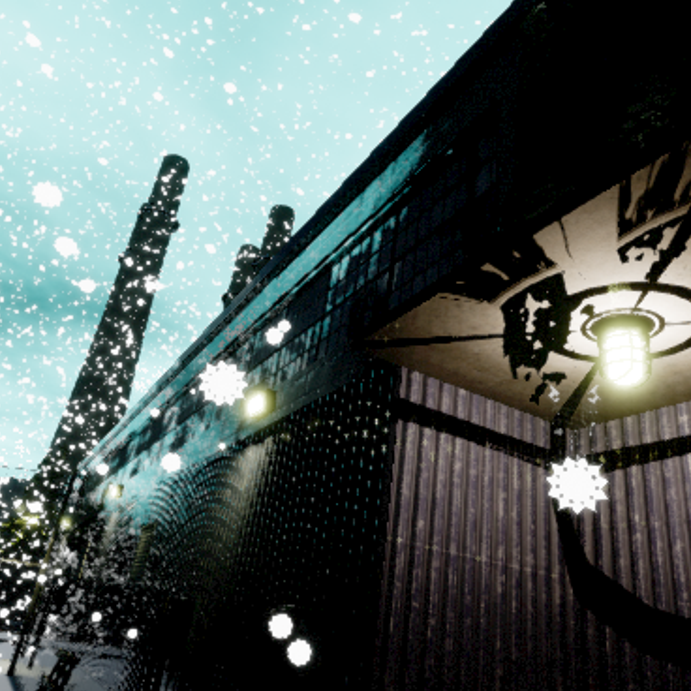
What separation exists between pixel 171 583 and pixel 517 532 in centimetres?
564

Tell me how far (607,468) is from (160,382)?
10975 millimetres

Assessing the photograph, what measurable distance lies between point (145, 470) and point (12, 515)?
2270 inches

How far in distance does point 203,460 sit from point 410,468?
534cm

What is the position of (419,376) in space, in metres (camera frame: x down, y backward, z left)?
(0.26, -5.01, -0.62)

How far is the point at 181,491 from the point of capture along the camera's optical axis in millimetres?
9774

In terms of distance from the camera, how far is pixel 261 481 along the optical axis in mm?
6830

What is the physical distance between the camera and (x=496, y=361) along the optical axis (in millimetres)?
4643

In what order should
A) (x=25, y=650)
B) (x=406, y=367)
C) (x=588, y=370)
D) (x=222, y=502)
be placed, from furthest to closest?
(x=25, y=650) → (x=222, y=502) → (x=406, y=367) → (x=588, y=370)

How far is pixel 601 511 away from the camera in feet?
17.0

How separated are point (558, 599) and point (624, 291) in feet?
9.31

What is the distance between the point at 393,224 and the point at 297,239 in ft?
7.14

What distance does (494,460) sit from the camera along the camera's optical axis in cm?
514

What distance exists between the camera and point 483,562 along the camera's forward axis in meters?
4.73

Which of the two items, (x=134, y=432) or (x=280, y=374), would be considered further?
(x=134, y=432)

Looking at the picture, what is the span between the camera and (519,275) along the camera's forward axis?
11.7 ft

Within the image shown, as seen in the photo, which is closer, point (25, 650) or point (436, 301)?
point (436, 301)

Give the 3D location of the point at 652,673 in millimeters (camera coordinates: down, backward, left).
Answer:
(2412, -4373, -2254)

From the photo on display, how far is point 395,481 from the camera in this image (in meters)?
4.55

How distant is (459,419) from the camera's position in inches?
200

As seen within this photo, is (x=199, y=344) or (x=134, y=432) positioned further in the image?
(x=134, y=432)

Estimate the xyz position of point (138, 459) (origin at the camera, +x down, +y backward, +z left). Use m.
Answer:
(2.85, -14.96, 5.20)

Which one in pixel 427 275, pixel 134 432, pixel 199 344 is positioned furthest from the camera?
pixel 134 432
